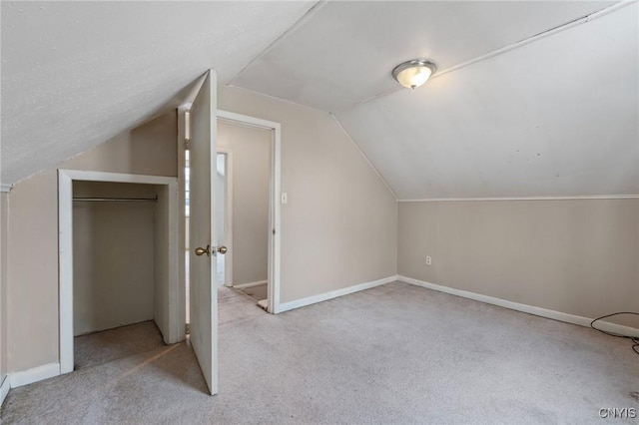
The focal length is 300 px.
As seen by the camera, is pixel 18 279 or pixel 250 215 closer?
pixel 18 279

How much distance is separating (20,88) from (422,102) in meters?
2.71

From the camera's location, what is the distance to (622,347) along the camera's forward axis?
2.29 m

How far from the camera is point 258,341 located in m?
2.40

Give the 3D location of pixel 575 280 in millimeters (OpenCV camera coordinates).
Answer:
(2434, 650, 2811)

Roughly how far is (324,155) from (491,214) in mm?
2030

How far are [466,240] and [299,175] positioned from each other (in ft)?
7.15

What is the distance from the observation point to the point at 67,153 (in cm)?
176

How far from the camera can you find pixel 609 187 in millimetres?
2576

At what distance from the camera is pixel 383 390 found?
175 cm

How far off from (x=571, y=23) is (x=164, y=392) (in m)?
3.19

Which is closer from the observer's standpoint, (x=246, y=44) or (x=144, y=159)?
(x=246, y=44)

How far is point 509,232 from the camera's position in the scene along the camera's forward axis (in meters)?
3.24

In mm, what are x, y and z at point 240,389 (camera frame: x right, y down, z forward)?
(-472, 1054, 1760)

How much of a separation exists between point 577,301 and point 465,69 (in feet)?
7.86

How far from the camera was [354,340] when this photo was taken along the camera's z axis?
2.41 metres

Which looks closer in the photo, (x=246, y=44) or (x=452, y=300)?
(x=246, y=44)

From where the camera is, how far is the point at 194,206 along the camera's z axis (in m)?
2.12

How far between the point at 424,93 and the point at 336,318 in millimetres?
2250

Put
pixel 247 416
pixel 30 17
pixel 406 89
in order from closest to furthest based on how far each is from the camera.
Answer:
1. pixel 30 17
2. pixel 247 416
3. pixel 406 89

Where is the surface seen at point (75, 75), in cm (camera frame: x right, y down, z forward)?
(-75, -42, 90)

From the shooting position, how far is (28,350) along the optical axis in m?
1.80

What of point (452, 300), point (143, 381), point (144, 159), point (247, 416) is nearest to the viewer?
point (247, 416)
